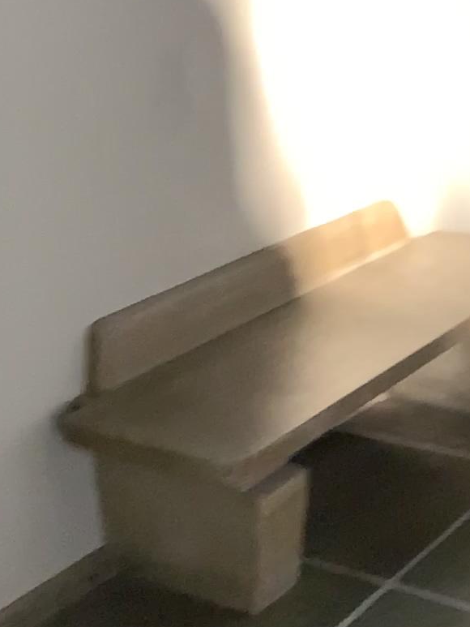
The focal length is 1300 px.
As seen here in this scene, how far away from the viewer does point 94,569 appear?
301 centimetres

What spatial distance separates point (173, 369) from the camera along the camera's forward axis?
307 cm

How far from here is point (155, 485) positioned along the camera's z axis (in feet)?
9.20

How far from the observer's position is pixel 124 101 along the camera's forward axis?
117 inches

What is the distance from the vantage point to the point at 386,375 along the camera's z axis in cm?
296

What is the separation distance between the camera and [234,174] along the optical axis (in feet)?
10.9

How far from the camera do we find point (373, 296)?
3.44 meters

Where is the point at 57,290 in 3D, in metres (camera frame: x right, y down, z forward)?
(-0.39, -0.05, 2.87)

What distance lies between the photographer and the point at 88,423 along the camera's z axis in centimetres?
280

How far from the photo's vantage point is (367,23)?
3.73 metres
